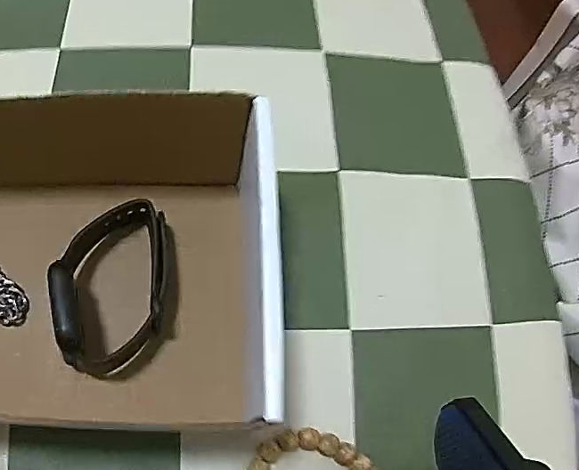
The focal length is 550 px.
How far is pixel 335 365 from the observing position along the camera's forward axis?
24.1 centimetres

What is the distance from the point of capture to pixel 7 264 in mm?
231

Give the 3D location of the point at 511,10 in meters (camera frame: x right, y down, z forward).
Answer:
(0.490, -0.476, 1.044)

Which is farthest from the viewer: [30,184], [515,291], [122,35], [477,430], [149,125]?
[122,35]

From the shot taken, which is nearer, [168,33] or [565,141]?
[168,33]

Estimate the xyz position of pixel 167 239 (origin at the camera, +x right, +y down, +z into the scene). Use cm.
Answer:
(-5.6, 0.2, 24.9)

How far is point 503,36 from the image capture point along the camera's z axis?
100.2 centimetres

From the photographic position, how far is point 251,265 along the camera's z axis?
8.39 inches

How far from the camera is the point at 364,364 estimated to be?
0.799ft

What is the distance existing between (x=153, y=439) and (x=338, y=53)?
0.229 metres

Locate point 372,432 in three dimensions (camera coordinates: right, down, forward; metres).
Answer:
(0.039, 0.087, 0.232)

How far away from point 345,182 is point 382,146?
0.107ft

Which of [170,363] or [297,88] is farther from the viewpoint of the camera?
[297,88]

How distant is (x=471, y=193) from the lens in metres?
0.288

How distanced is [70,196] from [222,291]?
8.6cm

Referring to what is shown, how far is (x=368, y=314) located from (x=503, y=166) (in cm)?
12.4

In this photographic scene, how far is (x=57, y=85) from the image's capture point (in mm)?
272

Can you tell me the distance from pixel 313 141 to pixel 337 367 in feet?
0.378

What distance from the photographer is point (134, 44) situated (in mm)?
289

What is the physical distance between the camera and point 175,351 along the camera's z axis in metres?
0.231

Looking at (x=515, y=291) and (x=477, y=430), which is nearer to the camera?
(x=477, y=430)

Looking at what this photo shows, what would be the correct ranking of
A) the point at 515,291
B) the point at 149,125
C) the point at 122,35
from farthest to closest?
the point at 122,35 > the point at 515,291 > the point at 149,125

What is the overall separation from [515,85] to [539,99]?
58 millimetres
